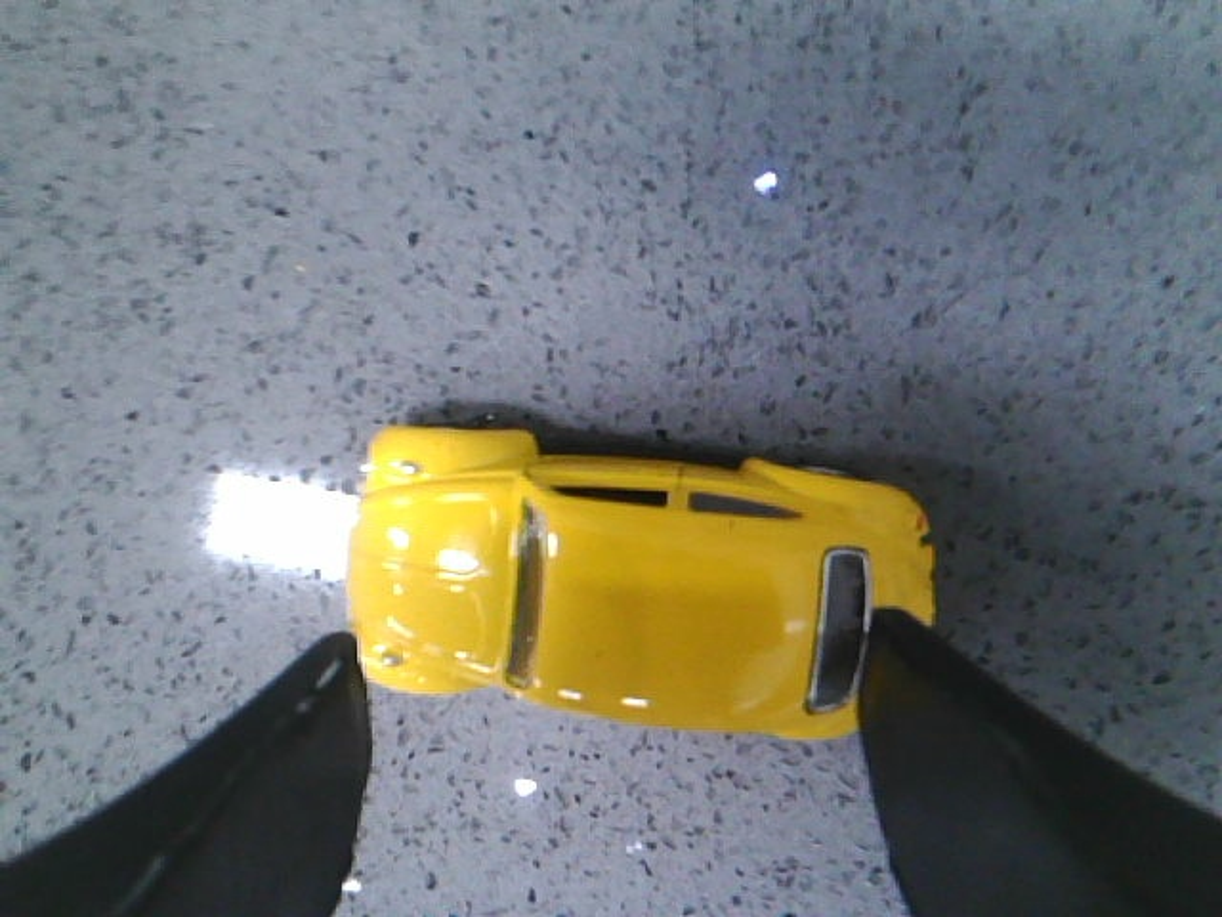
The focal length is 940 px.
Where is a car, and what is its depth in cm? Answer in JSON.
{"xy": [638, 591], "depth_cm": 14.6}
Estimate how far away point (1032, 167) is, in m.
0.173
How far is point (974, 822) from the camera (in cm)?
8.5
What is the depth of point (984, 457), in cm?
17.6
